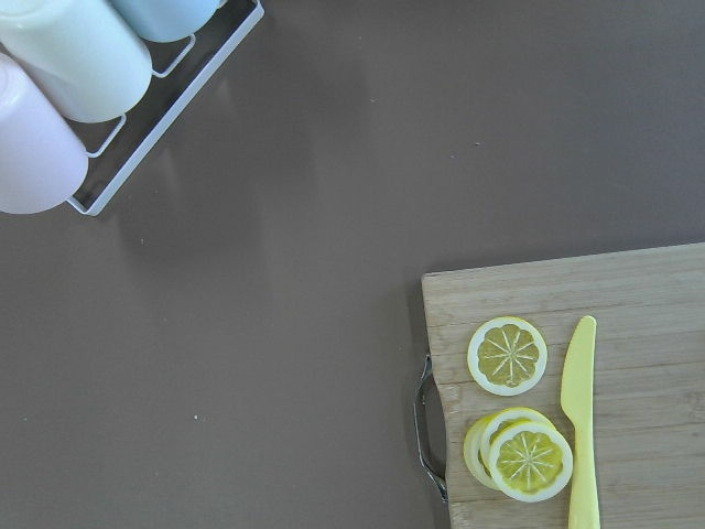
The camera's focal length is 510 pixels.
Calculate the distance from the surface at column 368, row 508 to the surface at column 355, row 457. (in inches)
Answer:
Just about 1.6in.
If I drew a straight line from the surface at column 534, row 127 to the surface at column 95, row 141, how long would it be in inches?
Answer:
Just about 14.2in.
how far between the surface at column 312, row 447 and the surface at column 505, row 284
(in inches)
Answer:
I'd say 7.9in.
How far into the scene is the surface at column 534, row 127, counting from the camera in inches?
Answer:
It's roughly 15.9in from the lens.
